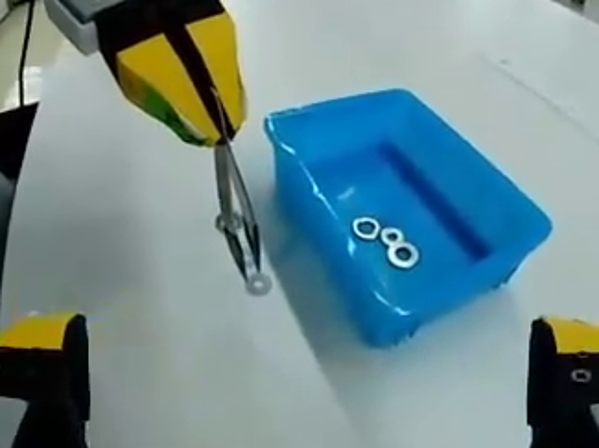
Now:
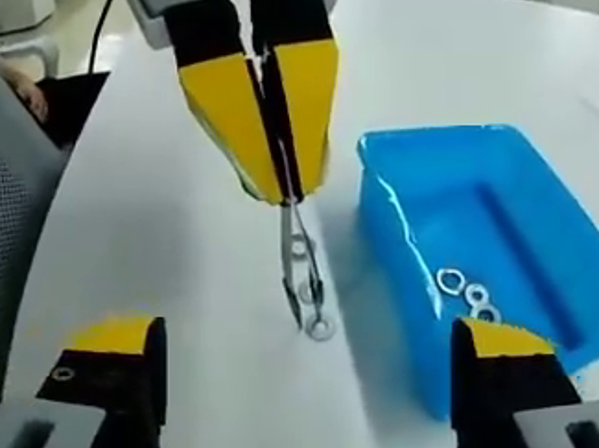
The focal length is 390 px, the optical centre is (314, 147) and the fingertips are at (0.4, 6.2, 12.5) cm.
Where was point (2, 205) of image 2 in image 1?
out of view
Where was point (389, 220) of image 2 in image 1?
[304, 187]
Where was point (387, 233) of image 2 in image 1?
[304, 198]
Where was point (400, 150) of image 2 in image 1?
[304, 125]
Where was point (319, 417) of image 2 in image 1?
[270, 359]
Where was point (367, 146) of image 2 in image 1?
[274, 126]
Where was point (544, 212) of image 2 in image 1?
[441, 157]
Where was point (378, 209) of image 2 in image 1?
[293, 180]
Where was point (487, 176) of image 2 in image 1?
[386, 134]
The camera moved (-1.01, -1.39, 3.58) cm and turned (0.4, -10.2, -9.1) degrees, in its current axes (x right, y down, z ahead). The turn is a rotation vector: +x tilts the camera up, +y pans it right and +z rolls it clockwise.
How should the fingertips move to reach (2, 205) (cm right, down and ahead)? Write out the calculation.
In image 1: out of view, so can't triangulate
Estimated depth ≈ 20.7 cm
Right of the camera ≈ -21.9 cm
Down from the camera ≈ 4.1 cm
From the fingertips = (right, down, depth) - fingertips = (-21.9, 4.1, 20.7) - (0.4, 6.2, 12.5) = (-22.3, -2.1, 8.2) cm
If I closed now, would that point be between the fingertips? no
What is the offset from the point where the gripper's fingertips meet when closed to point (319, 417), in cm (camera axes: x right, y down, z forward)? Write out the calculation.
In image 1: (270, 359)
Lens distortion: too large to triangulate
Estimated depth ≈ 14.8 cm
Right of the camera ≈ 0.3 cm
Down from the camera ≈ 12.4 cm
From the fingertips = (right, down, depth) - fingertips = (0.3, 12.4, 14.8) - (0.4, 6.2, 12.5) = (-0.1, 6.2, 2.3) cm
If I closed now, would that point be between the fingertips? no
